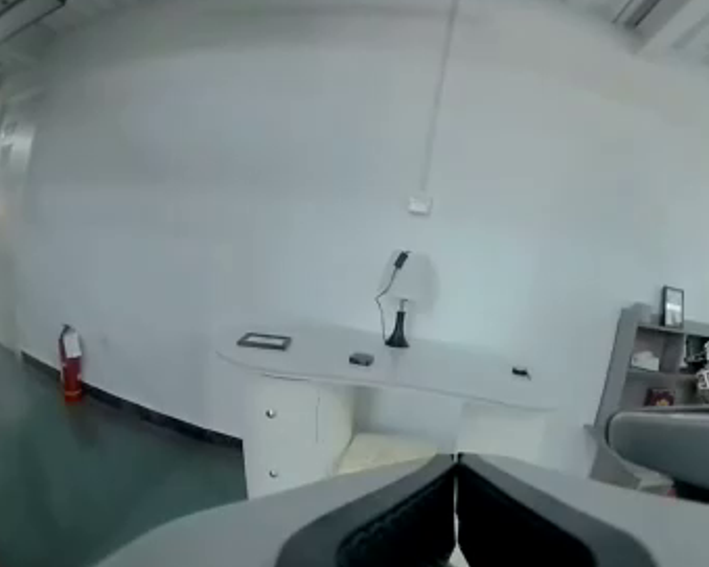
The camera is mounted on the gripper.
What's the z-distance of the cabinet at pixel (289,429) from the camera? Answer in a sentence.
It's 1.0 metres away.

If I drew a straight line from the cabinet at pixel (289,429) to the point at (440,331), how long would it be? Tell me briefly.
roughly 0.7 metres

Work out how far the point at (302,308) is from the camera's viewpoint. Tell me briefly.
Approximately 1.5 metres.

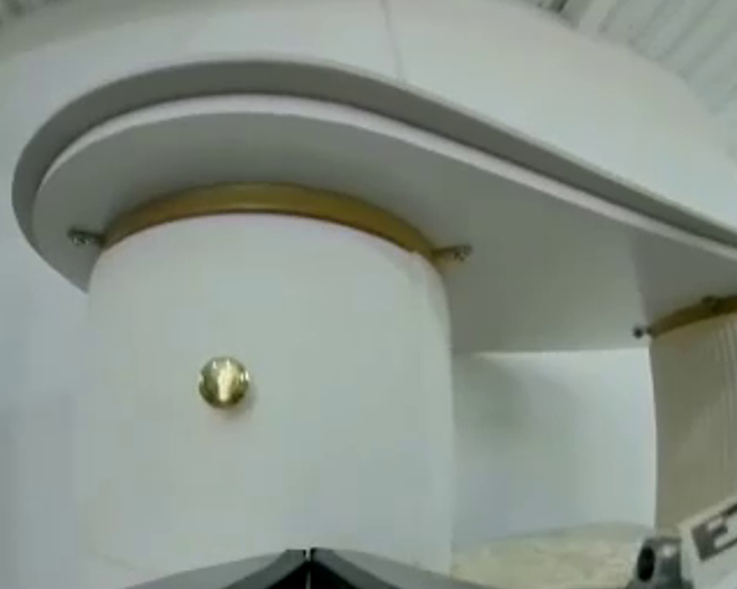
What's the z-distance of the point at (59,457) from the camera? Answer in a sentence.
It's 0.5 metres away.

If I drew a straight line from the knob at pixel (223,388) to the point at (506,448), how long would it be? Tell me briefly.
roughly 0.7 metres

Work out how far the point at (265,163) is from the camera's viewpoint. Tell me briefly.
Approximately 0.2 metres.

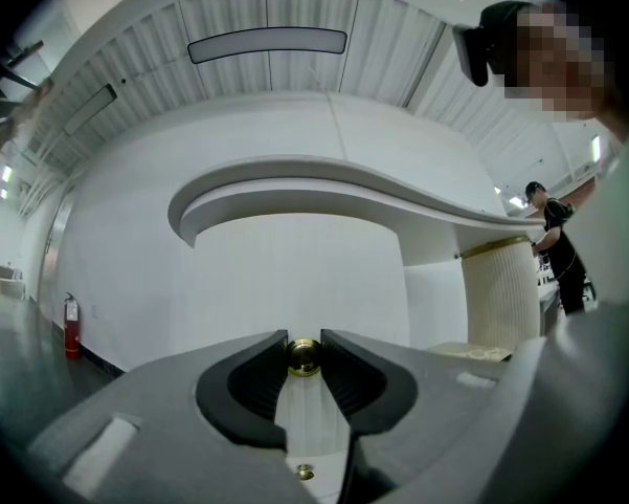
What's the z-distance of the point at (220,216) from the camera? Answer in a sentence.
It's 0.2 metres away.

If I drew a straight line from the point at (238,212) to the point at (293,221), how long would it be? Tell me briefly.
roughly 0.1 metres

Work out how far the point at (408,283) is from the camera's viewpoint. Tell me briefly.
Approximately 0.8 metres.

